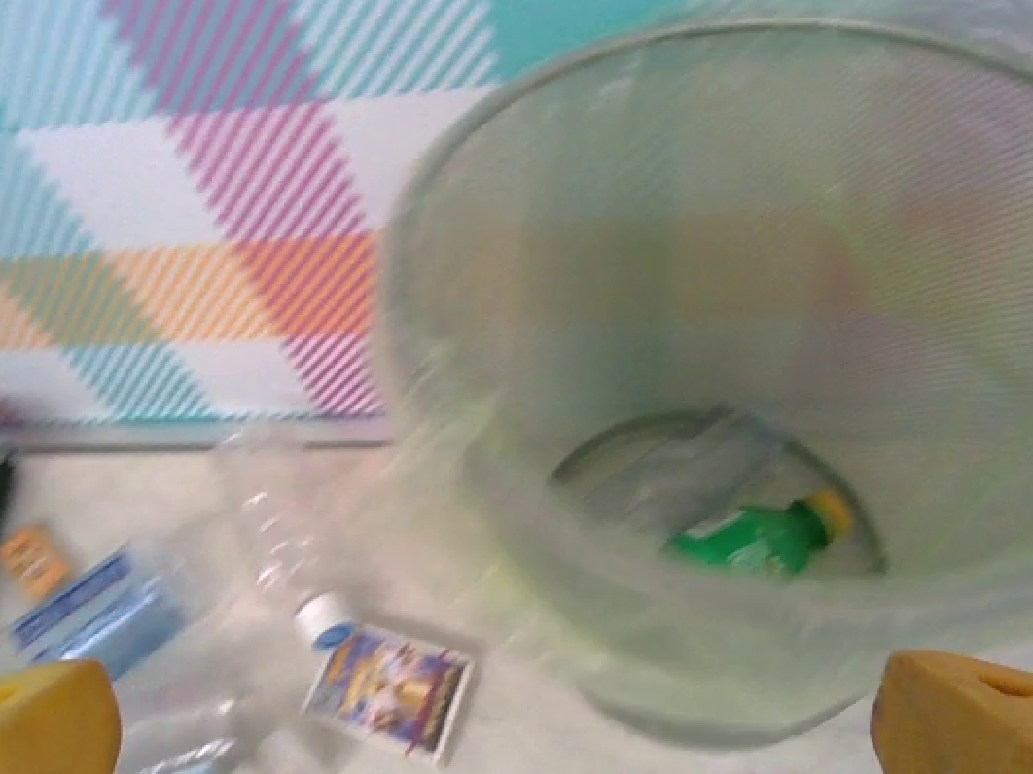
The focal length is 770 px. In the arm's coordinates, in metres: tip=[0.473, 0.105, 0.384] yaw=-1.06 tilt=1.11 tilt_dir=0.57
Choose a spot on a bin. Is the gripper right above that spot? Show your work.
Bin: at (956, 329)
Going straight down, the gripper lands: below the image
Error right in the image ≈ 0.199 m
Error up in the image ≈ 0.218 m
Image right, in the arm's axes = (cos(yaw), sin(yaw)) = (cos(-1.06), sin(-1.06)) = (0.489, -0.872)
Image up, in the arm's axes = (-sin(yaw), cos(yaw)) = (0.872, 0.489)
Move = error right × image right + error up × image up = 0.199 × (0.489, -0.872) + 0.218 × (0.872, 0.489) = (0.287, -0.067) m
Target = tip + move = (0.473, 0.105) + (0.287, -0.067) = (0.760, 0.038) m
Length of the move = √(0.287² + (-0.067)²) = 0.295 m
Lined up (within 0.02 m)? 0.295 ≥ 0.02, so no
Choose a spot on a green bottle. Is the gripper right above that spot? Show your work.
Green bottle: at (753, 531)
Going straight down, the gripper lands: below the image
Error right in the image ≈ 0.121 m
Error up in the image ≈ 0.189 m
Image right, in the arm's axes = (cos(yaw), sin(yaw)) = (cos(-1.06), sin(-1.06)) = (0.489, -0.872)
Image up, in the arm's axes = (-sin(yaw), cos(yaw)) = (0.872, 0.489)
Move = error right × image right + error up × image up = 0.121 × (0.489, -0.872) + 0.189 × (0.872, 0.489) = (0.224, -0.013) m
Target = tip + move = (0.473, 0.105) + (0.224, -0.013) = (0.697, 0.092) m
Length of the move = √(0.224² + (-0.013)²) = 0.224 m
Lined up (within 0.02 m)? 0.224 ≥ 0.02, so no
